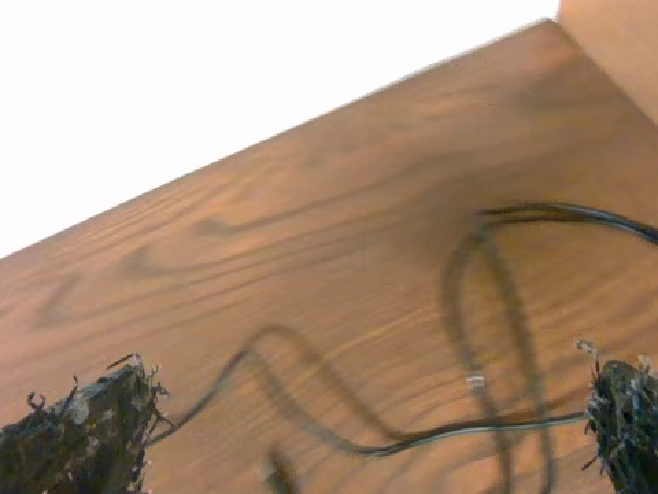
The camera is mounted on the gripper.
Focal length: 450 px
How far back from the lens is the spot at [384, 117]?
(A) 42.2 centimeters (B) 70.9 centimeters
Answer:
A
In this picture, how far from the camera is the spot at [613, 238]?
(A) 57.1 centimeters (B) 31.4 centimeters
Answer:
B
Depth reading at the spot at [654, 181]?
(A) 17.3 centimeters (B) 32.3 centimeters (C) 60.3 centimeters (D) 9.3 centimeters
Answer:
B
